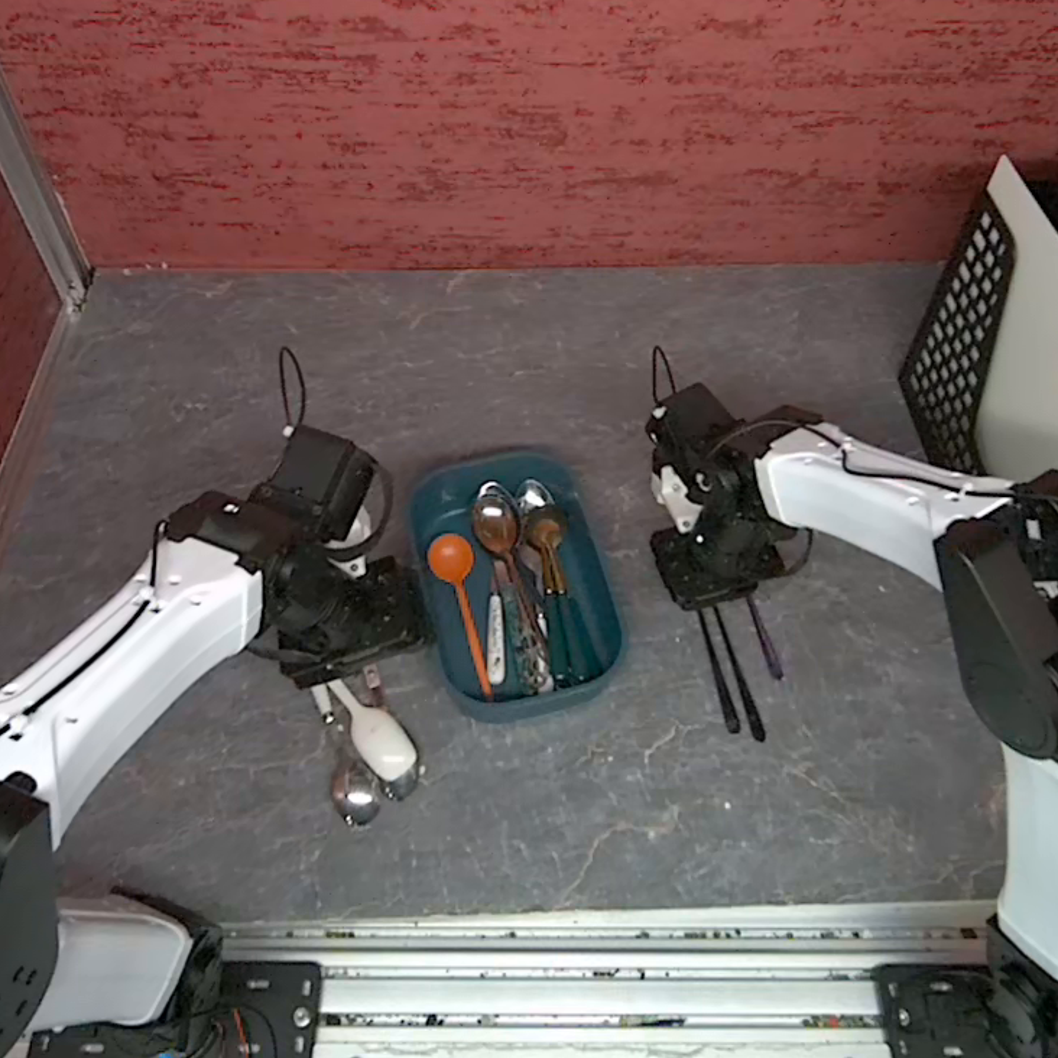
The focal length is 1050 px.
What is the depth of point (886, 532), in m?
0.620
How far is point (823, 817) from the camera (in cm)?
85.1
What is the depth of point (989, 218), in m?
0.927
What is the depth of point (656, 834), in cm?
84.2
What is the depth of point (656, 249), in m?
1.244
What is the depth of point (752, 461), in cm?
71.8
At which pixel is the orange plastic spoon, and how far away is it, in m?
(453, 560), 0.981 m
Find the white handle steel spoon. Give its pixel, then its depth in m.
(497, 521), 0.990 m
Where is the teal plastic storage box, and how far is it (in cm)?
(443, 493), 96.5 cm
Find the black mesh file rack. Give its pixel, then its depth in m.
(938, 372), 1.043 m
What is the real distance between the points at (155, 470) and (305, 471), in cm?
43.5
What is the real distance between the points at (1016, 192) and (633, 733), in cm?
56.0
